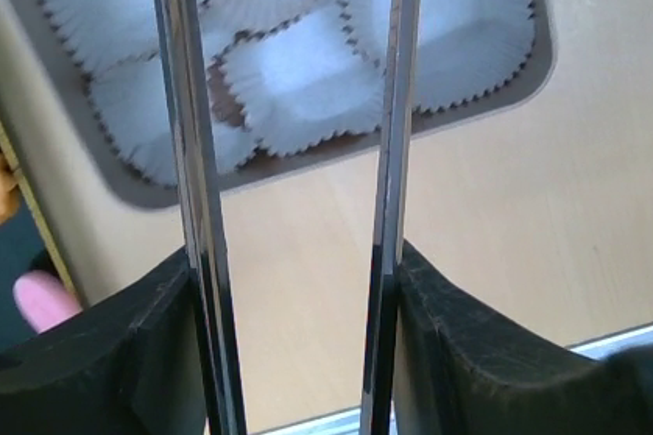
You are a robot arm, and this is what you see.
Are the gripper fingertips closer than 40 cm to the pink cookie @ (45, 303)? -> Yes
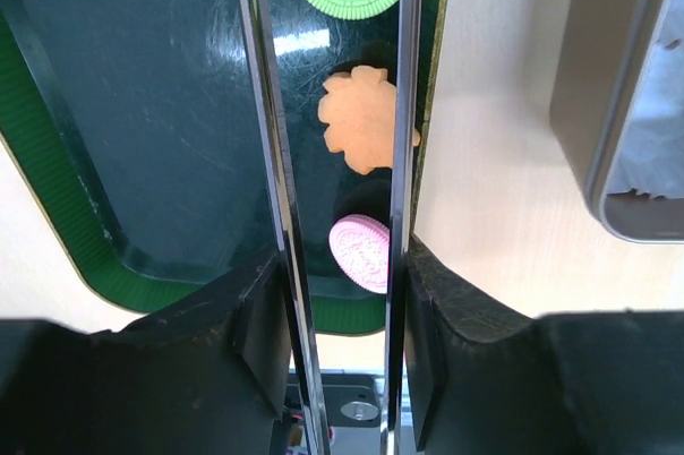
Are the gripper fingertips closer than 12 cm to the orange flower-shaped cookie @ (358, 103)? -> Yes
